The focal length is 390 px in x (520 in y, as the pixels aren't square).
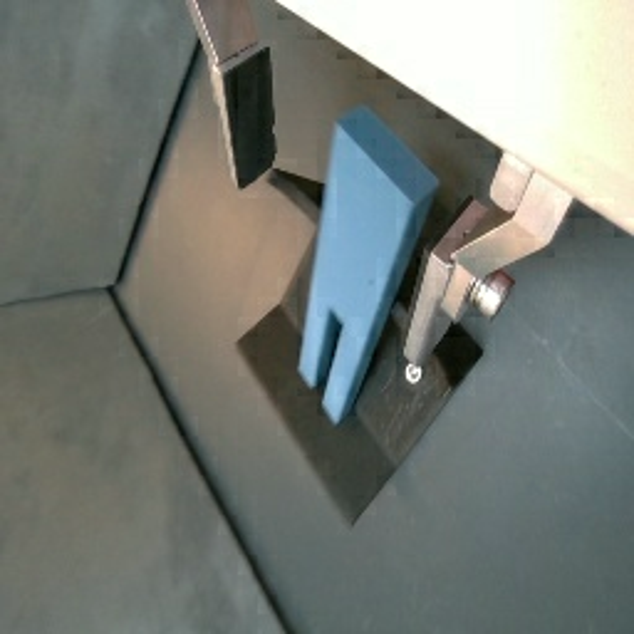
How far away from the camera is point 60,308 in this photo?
41.0 cm

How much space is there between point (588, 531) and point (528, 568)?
0.035 m

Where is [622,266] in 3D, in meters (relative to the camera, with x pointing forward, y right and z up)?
(0.183, 0.150, 0.018)

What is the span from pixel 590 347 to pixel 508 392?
42mm

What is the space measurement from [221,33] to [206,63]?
214mm

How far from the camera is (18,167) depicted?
0.353 m

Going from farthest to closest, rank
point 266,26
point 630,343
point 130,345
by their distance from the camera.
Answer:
point 130,345 > point 266,26 > point 630,343

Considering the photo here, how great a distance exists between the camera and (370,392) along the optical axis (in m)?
0.253

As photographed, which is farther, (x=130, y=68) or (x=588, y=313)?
(x=130, y=68)

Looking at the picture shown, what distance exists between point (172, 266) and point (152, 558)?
0.634 feet

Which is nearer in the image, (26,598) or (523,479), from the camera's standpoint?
(523,479)

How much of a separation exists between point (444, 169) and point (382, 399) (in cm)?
11.2

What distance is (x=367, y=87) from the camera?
247mm

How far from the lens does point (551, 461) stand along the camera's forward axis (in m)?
0.205

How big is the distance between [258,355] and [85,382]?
217 millimetres

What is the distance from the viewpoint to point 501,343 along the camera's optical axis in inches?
8.44

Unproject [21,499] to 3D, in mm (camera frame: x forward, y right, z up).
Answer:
(341, -257, -122)

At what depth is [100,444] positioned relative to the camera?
1.172 feet

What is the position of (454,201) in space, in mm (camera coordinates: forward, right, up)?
(223, 84, 50)

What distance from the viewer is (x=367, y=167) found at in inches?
5.50

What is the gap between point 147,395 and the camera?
374 millimetres

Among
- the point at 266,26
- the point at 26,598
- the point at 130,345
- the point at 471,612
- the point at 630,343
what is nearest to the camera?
the point at 630,343

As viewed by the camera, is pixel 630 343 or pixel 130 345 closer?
pixel 630 343
